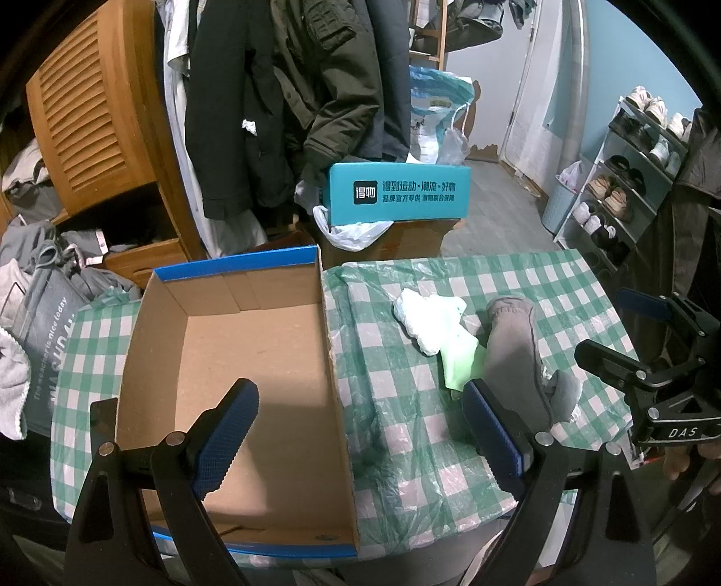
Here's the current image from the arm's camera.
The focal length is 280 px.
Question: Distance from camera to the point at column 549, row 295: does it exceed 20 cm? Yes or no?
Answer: yes

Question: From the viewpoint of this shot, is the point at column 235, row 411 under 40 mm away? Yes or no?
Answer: no

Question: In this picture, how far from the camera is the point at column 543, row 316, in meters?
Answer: Approximately 0.424 m.

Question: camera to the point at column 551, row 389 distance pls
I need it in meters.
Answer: It's 0.278 m away.

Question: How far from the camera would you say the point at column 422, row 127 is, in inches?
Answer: 20.9 in or so.

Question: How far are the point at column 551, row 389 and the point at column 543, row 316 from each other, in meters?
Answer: Straight line: 0.192 m.

